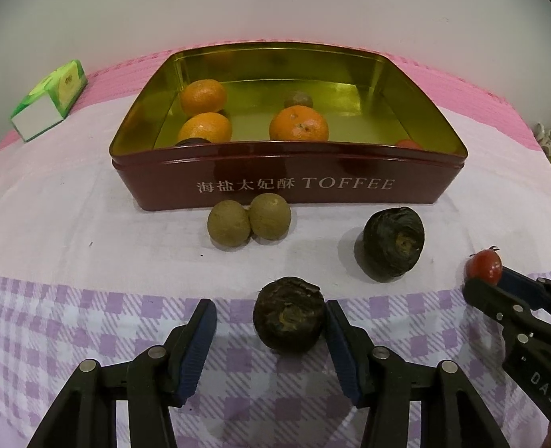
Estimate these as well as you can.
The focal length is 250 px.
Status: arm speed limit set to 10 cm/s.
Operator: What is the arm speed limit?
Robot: The arm speed limit is 10 cm/s.
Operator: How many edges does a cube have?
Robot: A cube has 12 edges.
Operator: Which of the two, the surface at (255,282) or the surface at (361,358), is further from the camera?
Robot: The surface at (255,282).
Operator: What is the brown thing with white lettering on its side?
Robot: A toffee box or tin
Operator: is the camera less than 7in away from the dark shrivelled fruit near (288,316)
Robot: Yes.
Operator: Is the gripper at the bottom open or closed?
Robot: The gripper at the bottom is open.
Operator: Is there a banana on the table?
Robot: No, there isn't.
